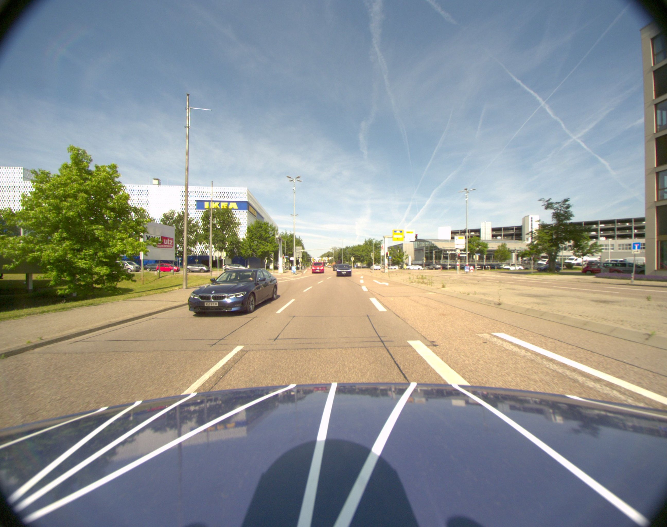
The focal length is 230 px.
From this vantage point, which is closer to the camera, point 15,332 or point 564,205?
point 15,332

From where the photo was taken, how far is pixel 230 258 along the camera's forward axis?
7750cm

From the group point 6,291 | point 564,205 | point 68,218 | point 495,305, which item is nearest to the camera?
point 495,305

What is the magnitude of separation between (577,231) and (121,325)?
50.5 metres

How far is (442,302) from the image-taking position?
9401 millimetres

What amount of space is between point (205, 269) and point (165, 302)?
115 feet

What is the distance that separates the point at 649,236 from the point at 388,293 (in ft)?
106

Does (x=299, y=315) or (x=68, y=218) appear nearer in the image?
(x=299, y=315)

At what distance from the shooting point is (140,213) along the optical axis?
563 inches

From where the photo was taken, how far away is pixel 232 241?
6723 cm

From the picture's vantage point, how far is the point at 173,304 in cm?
953

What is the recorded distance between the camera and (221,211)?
225 feet

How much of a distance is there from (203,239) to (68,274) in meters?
62.4

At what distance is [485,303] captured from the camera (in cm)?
837

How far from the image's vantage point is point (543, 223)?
36.6 meters

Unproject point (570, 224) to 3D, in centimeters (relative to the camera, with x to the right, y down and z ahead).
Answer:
(3602, -629, 3576)

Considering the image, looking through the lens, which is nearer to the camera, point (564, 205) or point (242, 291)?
point (242, 291)

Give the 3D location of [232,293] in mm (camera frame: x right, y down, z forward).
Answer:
(-3085, 839, 7071)

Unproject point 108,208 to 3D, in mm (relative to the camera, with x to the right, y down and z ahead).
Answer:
(-12569, -3221, 13004)

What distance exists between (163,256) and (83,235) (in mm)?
16009

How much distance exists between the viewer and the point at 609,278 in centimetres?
2477

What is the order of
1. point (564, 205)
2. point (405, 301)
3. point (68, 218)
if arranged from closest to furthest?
point (405, 301) < point (68, 218) < point (564, 205)

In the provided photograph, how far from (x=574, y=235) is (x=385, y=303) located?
4109 centimetres
